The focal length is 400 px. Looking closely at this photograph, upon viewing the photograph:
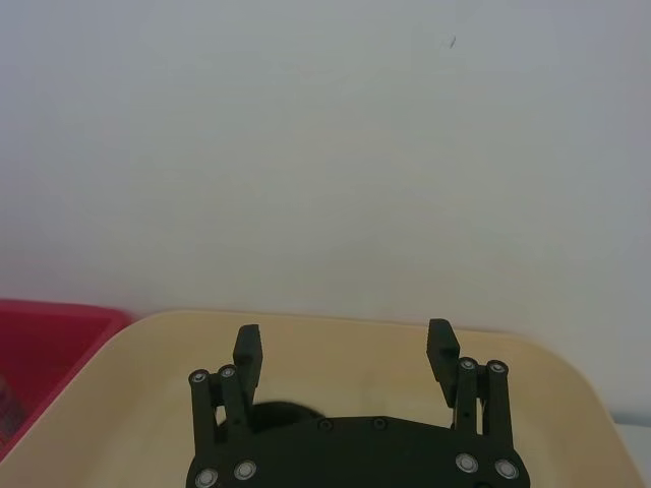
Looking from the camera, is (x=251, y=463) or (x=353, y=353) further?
(x=353, y=353)

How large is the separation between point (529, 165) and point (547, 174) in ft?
0.038

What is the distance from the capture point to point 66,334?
0.342 m

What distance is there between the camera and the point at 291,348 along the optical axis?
12.09 inches

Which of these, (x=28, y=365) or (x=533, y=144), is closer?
(x=533, y=144)

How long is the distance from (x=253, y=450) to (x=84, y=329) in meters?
0.298

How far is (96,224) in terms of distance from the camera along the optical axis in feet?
0.976

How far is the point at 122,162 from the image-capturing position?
0.256 metres

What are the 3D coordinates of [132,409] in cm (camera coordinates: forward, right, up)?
(30.0, -14.3, -12.5)

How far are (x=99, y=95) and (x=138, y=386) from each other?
8.32 inches

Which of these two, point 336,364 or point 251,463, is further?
point 336,364

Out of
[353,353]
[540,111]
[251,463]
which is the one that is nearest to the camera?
[251,463]

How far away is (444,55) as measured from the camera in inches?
7.40

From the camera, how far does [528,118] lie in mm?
197

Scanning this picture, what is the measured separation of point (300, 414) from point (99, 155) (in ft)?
0.755

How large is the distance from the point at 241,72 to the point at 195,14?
0.034 meters

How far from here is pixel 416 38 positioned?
186 mm

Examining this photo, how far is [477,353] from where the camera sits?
280 millimetres

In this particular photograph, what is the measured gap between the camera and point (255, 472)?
0.326 ft

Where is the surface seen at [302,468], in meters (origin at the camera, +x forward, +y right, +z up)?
(0.100, -0.005, -0.056)

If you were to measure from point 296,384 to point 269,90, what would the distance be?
22.1 cm

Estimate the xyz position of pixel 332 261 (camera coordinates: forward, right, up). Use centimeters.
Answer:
(26.8, 0.7, -1.2)

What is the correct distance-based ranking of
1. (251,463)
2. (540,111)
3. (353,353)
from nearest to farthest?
(251,463)
(540,111)
(353,353)
